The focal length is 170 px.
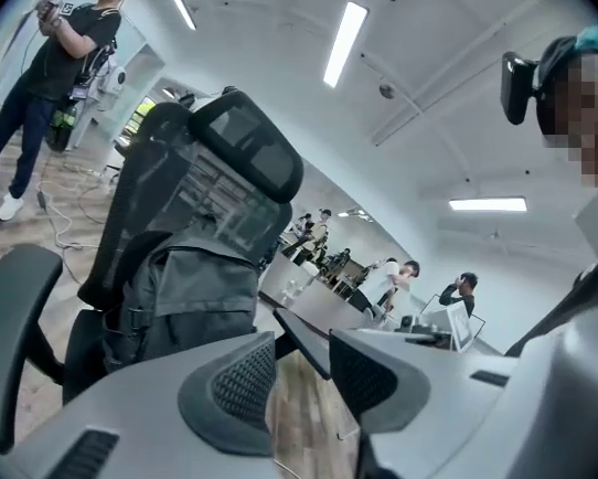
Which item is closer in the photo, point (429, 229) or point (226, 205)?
point (226, 205)

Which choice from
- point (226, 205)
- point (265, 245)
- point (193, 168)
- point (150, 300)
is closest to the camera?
point (150, 300)

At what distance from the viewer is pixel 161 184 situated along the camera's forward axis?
0.321m

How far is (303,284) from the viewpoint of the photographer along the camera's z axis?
67.9cm

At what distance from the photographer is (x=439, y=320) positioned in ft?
0.557

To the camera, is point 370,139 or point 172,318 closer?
point 172,318

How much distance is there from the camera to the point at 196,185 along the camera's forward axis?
0.385 meters

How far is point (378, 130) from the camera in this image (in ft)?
9.028

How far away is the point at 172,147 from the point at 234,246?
0.331m

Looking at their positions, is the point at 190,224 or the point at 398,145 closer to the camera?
the point at 190,224

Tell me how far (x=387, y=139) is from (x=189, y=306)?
379.4cm

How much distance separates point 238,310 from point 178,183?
1.105 ft

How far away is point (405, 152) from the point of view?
9.008 feet

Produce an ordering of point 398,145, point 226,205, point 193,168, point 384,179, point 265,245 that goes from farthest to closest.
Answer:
point 384,179 → point 398,145 → point 265,245 → point 226,205 → point 193,168

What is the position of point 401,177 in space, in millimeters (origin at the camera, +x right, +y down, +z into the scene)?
(2257, -1414, 3283)

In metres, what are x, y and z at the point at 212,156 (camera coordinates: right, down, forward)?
(-0.225, -0.221, 0.386)

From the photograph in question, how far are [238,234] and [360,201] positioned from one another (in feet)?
10.980

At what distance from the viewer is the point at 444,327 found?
0.158 metres

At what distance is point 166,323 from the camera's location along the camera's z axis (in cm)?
22.1

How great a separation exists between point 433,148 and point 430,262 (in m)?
2.702

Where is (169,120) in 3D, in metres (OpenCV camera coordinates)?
(-0.290, -0.274, 0.278)

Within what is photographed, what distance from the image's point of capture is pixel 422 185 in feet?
10.100

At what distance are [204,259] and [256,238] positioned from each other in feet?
0.882
